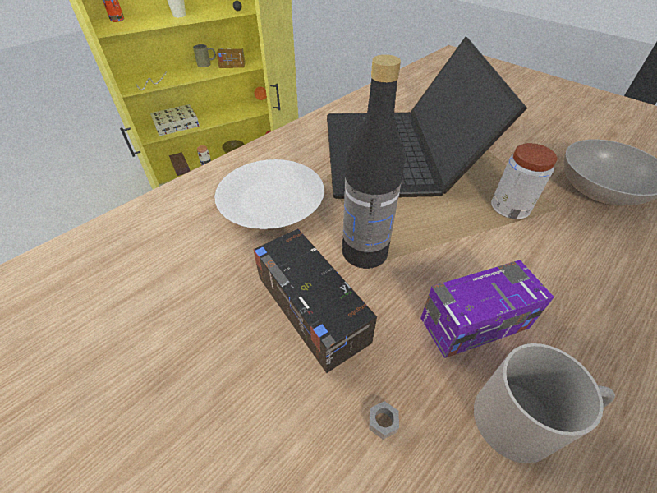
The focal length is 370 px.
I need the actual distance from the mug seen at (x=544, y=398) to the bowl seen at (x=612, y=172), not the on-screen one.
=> 22 inches
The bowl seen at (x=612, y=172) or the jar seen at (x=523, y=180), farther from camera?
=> the bowl
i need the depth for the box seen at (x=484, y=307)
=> 18 inches
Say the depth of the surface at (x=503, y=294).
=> 18 inches
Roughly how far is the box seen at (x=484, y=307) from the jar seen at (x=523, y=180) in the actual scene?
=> 11 inches
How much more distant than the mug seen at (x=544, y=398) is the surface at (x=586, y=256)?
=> 7 inches
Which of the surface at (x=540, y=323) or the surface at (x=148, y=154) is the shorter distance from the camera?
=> the surface at (x=540, y=323)
